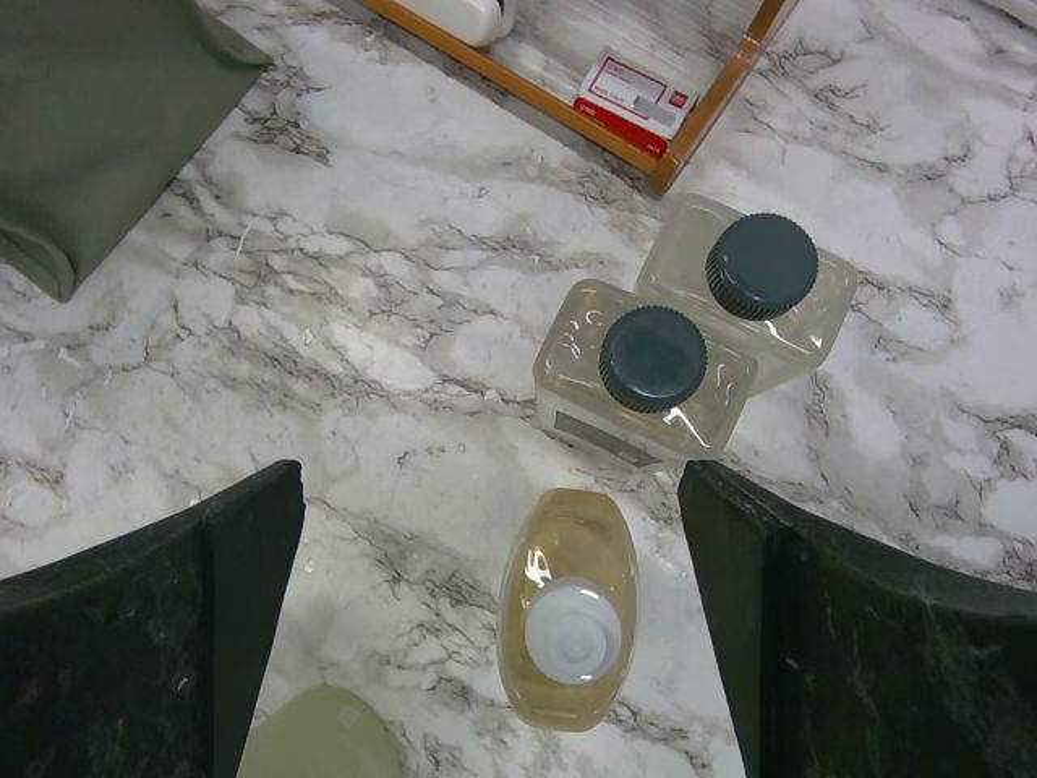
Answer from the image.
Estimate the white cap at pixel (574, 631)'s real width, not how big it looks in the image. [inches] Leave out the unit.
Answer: 1.2
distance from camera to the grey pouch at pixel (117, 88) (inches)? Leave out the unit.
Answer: 15.6
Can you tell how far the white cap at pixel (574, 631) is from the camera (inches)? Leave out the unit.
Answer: 7.6
